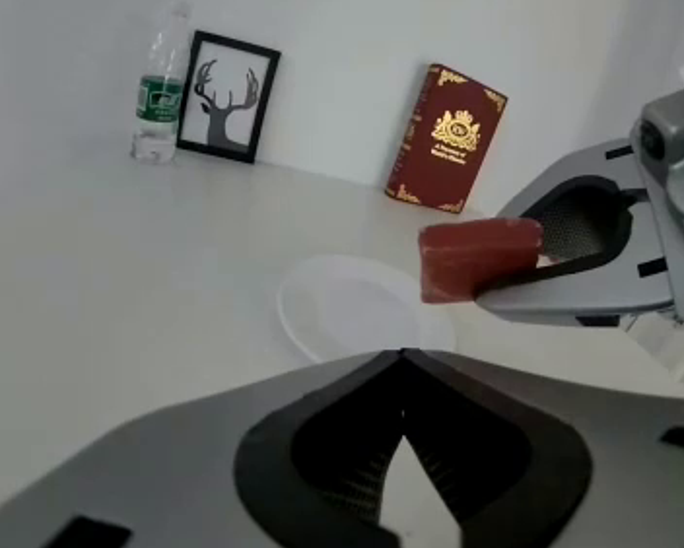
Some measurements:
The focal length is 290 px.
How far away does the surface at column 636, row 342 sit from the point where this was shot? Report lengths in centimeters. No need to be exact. 31
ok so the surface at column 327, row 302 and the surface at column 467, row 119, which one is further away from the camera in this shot surface at column 467, row 119
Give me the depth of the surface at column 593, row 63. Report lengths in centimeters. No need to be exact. 44
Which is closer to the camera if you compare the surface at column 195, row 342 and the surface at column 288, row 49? surface at column 195, row 342
